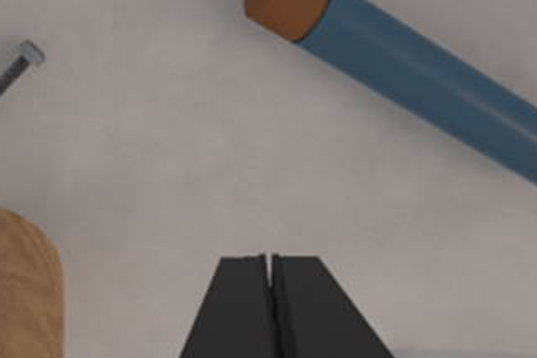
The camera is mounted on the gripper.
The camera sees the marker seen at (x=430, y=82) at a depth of 6.9 inches.
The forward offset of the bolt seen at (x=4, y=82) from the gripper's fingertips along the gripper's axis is 2.1 inches.
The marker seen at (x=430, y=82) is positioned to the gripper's right.
